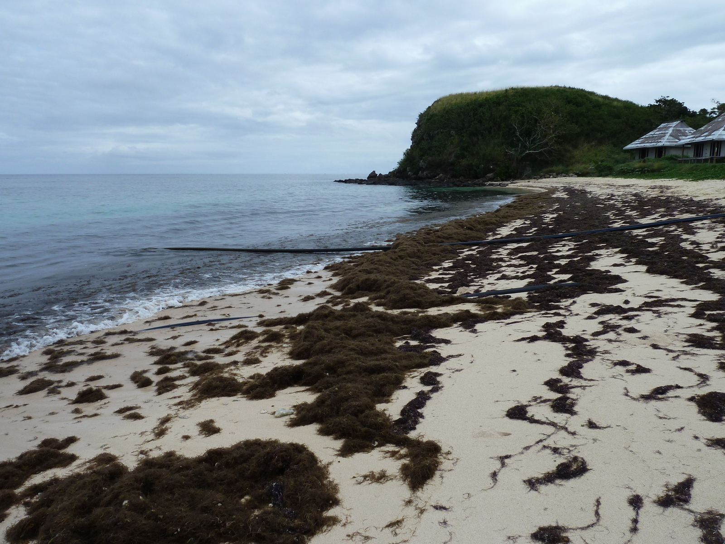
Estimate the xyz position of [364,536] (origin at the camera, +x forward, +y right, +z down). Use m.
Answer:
(1.95, 0.01, 1.26)

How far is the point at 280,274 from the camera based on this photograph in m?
10.0

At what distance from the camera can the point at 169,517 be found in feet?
6.93

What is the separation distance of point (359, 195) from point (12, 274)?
109 feet

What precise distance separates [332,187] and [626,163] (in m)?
42.5

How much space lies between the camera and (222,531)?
203 cm

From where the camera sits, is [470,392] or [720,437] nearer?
[720,437]

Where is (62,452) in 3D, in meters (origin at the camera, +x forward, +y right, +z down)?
(3.03, -2.22, 1.34)

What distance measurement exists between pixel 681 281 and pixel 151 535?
602 cm

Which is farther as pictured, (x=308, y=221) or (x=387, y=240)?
(x=308, y=221)

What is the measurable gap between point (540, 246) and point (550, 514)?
8501mm

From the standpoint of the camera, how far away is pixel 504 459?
2.32m

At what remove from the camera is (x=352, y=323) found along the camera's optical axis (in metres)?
5.07

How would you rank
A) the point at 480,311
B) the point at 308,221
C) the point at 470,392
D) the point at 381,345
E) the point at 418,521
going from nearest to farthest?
the point at 418,521 < the point at 470,392 < the point at 381,345 < the point at 480,311 < the point at 308,221

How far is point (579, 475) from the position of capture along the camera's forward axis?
6.92 feet

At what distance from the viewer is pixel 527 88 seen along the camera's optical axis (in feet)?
193

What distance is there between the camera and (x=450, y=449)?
2504 mm

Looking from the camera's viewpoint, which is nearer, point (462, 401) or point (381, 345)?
point (462, 401)

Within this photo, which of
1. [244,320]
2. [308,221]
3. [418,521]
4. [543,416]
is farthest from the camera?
[308,221]

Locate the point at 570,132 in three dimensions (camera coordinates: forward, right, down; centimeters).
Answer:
(4959, 2525, -1693)

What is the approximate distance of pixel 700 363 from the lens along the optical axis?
300 cm

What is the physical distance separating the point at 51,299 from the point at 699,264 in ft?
36.8

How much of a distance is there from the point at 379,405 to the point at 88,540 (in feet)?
6.23
